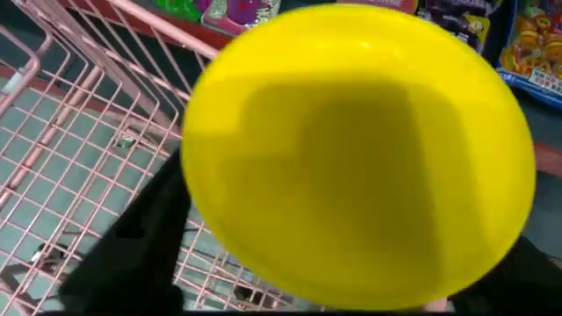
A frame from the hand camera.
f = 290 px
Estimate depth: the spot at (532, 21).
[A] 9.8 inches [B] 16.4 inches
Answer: [B] 16.4 inches
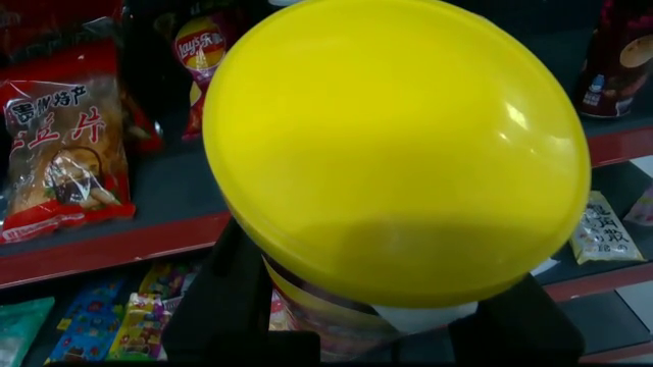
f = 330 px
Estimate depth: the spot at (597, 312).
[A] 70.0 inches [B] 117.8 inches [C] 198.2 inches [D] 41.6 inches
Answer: [D] 41.6 inches
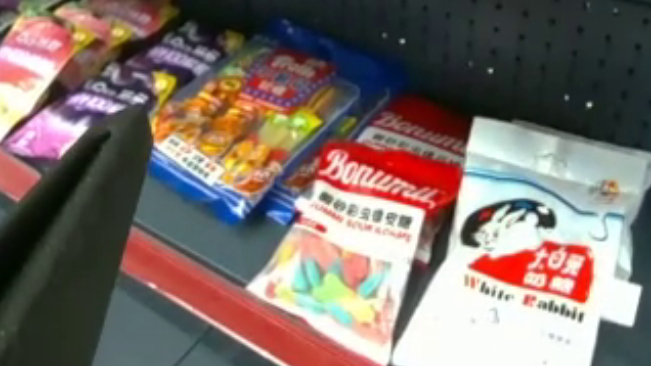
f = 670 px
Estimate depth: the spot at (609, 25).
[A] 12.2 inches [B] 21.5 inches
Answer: [B] 21.5 inches
